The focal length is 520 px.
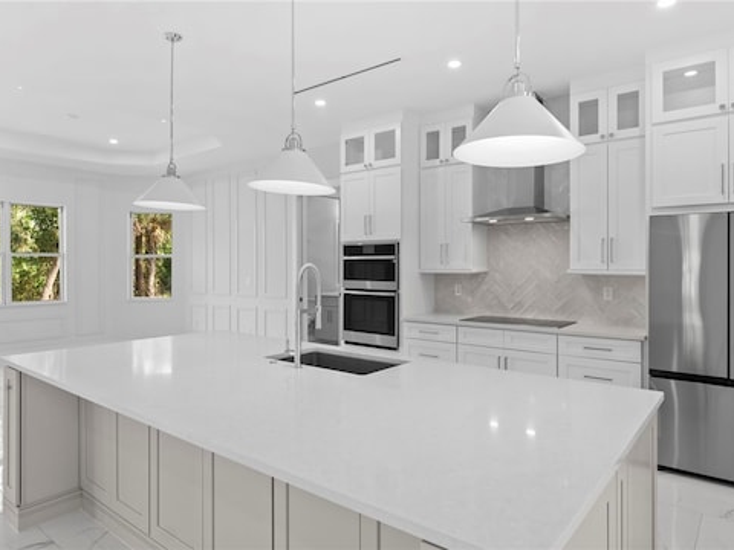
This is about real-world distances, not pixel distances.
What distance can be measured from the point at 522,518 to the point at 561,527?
71 mm

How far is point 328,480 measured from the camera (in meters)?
1.15

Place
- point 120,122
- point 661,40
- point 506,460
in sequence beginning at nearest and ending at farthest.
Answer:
point 506,460 → point 661,40 → point 120,122

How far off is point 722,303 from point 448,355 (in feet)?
6.35

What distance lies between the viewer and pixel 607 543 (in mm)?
1406

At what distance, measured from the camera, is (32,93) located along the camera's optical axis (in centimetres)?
449

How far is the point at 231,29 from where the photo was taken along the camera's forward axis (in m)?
3.09

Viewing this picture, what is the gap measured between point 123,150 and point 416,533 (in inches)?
282

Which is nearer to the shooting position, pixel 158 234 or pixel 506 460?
pixel 506 460

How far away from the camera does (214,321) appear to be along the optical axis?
7.40 metres

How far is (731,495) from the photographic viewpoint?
292 centimetres

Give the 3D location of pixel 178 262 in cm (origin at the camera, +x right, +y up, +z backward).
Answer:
(-286, 20, -789)

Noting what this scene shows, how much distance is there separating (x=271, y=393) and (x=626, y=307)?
310cm

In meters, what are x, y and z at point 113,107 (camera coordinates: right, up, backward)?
(-2.32, 1.53, -4.78)

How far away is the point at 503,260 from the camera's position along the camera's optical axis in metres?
4.54

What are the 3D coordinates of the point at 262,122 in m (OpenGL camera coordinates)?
(-1.02, 1.49, -5.08)

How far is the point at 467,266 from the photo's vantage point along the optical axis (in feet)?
14.6

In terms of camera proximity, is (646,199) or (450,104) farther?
(450,104)

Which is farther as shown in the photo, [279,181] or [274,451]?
[279,181]

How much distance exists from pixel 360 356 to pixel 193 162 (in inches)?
202

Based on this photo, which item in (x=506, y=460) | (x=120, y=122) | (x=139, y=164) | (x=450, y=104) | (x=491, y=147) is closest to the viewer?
(x=506, y=460)

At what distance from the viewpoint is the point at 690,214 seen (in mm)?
3100

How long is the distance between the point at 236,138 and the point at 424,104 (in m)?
2.29
